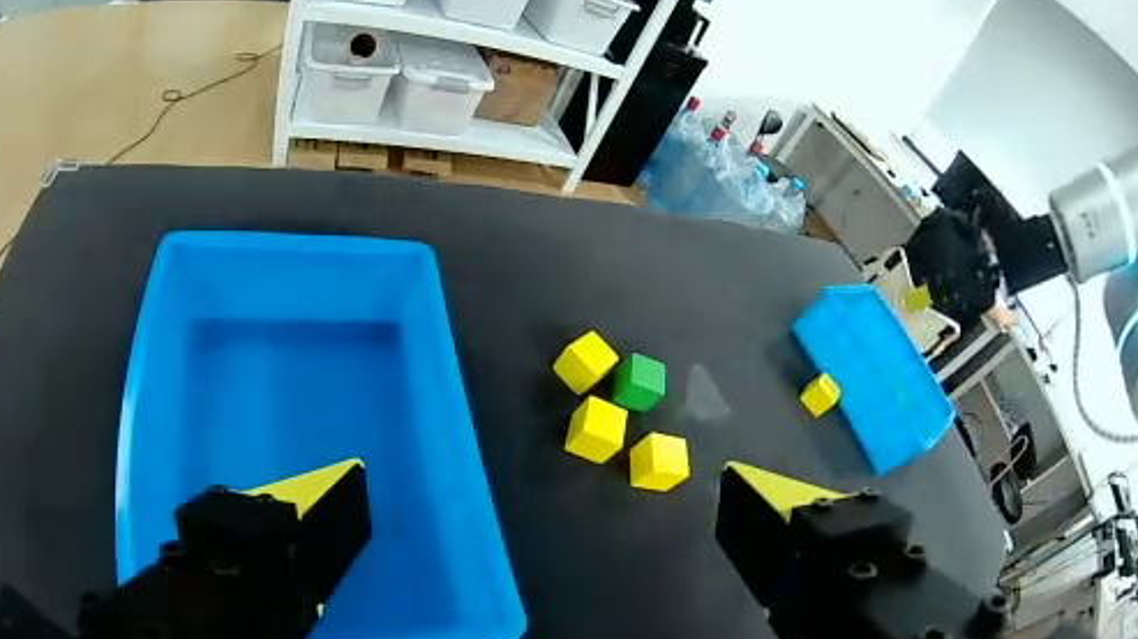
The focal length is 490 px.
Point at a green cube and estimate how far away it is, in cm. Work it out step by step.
Pixel: (640, 386)
Opposite edges: (631, 410), (648, 357)
Span in pixels = √((648 - 631)² + (410 - 357)²) = 56 px
Real span ≈ 4.2 cm
Depth = focal length · real span / span in pixels = 490 · 4.2 / 56 = 36.8 cm
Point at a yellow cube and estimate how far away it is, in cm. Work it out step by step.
Pixel: (599, 425)
Opposite edges: (588, 457), (607, 402)
Span in pixels = √((607 - 588)² + (457 - 402)²) = 58 px
Real span ≈ 3.9 cm
Depth = focal length · real span / span in pixels = 490 · 3.9 / 58 = 32.9 cm
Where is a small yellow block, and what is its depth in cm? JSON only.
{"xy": [661, 455], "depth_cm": 30.9}
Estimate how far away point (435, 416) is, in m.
0.25
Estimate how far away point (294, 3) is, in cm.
102.7
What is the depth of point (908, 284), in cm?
135.8
